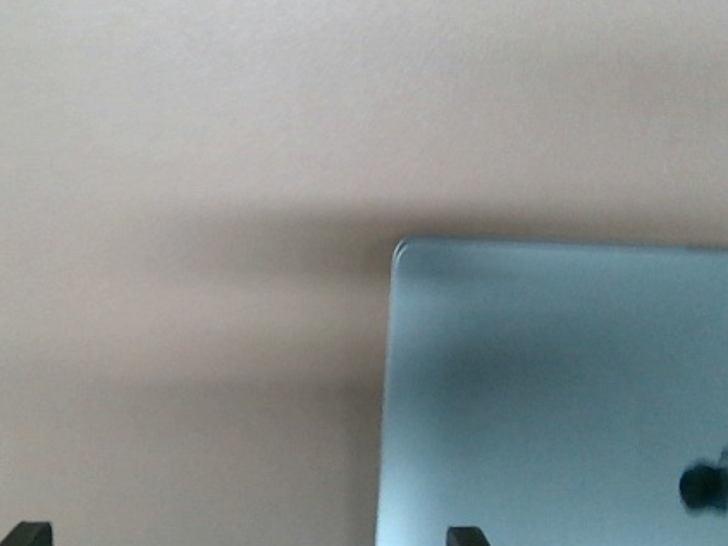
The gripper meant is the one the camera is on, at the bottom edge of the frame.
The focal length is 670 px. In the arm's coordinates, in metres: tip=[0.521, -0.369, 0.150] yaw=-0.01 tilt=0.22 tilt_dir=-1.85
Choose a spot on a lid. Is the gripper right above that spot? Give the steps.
Lid: at (599, 452)
Where the gripper would land: (291, 323)
Gap right in the picture ≈ 0.145 m
Gap up in the picture ≈ -0.062 m
Picture right, in the arm's axes = (cos(yaw), sin(yaw)) = (cos(-0.01), sin(-0.01)) = (1.000, -0.010)
Picture up, in the arm's axes = (-sin(yaw), cos(yaw)) = (0.010, 1.000)
Move = gap right · picture right + gap up · picture up = 0.145 · (1.000, -0.010) + (-0.062) · (0.010, 1.000) = (0.144, -0.063) m
New position = tip + move = (0.521, -0.369) + (0.144, -0.063) = (0.665, -0.432) m
Distance to move = √(0.144² + (-0.063)²) = 0.157 m
Lined up (within 0.02 m)? 0.157 ≥ 0.02, so no
